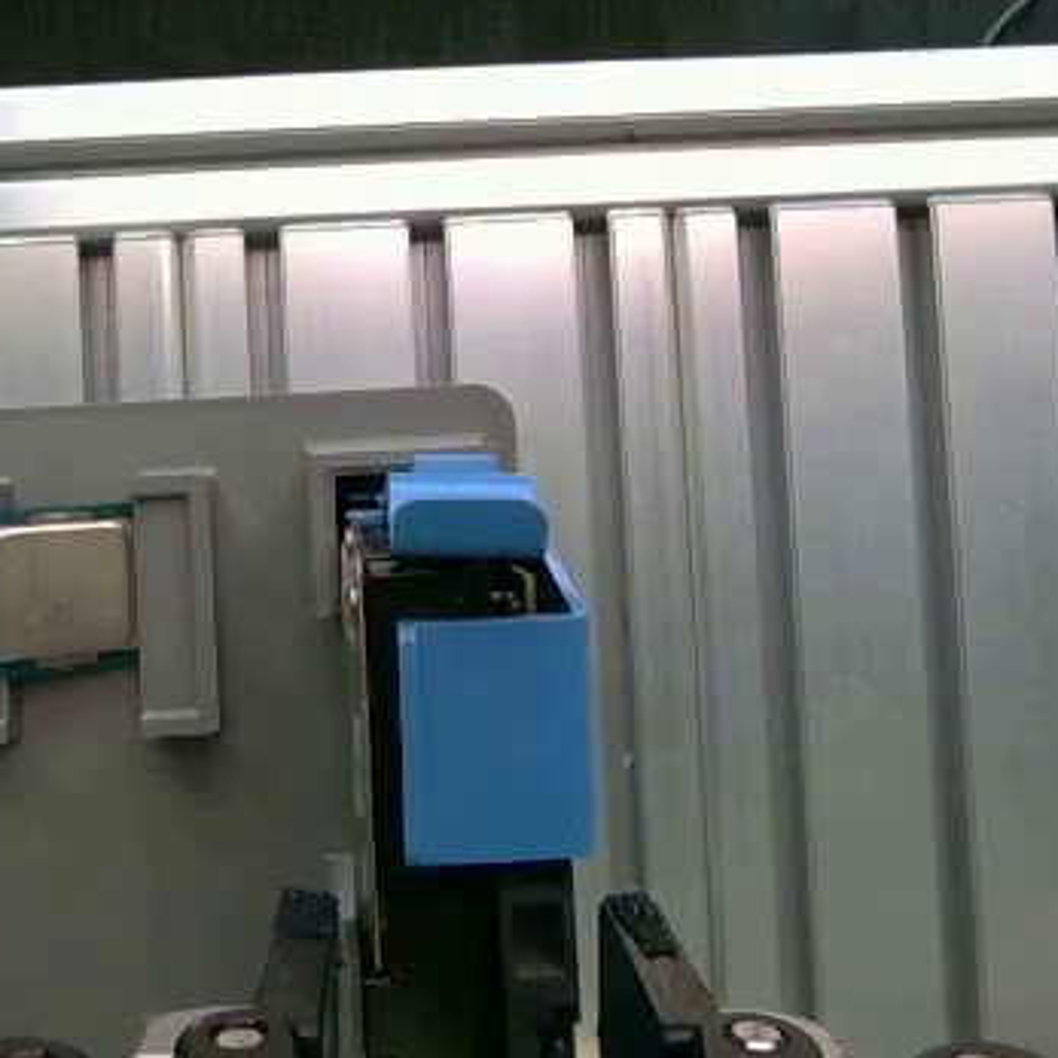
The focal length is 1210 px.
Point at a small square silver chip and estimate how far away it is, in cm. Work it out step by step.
Position in the image: (62, 571)
Endpoints: (60, 516), (60, 663)
Size in the image = 663 - 516 = 147 px
True size ≈ 3.2 cm
Distance = focal length * true size / size in the image = 1210 * 3.2 / 147 = 26.3 cm
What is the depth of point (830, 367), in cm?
28.9
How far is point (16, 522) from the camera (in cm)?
26.7
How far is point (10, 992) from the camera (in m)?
0.27
